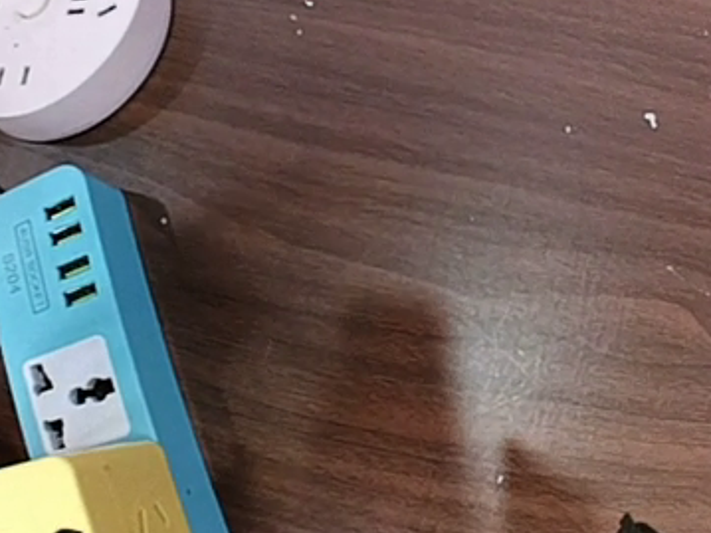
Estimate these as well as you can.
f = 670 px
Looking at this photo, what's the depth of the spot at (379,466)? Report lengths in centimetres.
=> 21.8cm.
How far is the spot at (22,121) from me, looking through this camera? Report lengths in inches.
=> 9.1in.
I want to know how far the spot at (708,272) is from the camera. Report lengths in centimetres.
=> 21.3cm.
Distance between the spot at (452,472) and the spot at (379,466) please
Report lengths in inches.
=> 1.0in.
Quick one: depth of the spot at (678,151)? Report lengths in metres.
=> 0.221m.
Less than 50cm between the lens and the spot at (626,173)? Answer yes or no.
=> Yes.
